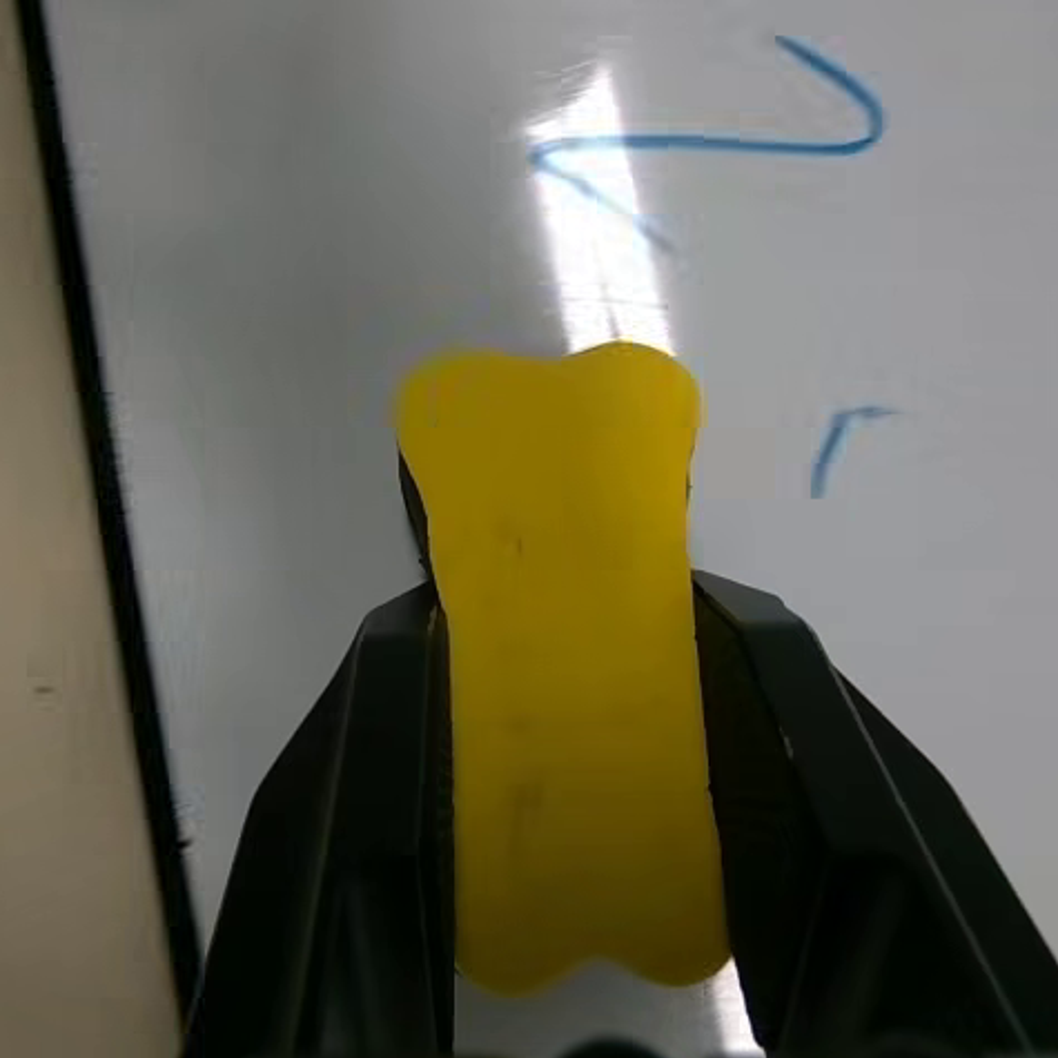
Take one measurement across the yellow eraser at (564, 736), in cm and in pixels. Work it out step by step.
Real size: about 5.8 cm
Opposite edges: (545, 359), (577, 966)
Size in pixels = sqrt((577 - 545)^2 + (966 - 359)^2) = 608 px
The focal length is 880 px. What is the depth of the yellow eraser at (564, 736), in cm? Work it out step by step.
Distance from the camera = focal length * real size / size in pixels = 880 * 5.8 / 608 = 8.4 cm
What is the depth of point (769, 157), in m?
0.128
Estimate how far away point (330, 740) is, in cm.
6.8
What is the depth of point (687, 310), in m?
0.126
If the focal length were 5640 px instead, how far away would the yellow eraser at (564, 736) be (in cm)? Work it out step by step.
Distance from the camera = focal length * real size / size in pixels = 5640 * 5.8 / 608 = 53.8 cm
